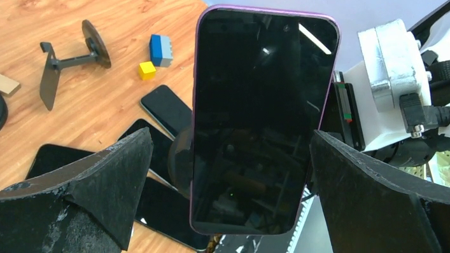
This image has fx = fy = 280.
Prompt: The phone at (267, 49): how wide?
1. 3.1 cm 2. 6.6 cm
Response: 2. 6.6 cm

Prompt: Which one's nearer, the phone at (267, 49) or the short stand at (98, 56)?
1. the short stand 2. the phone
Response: 2. the phone

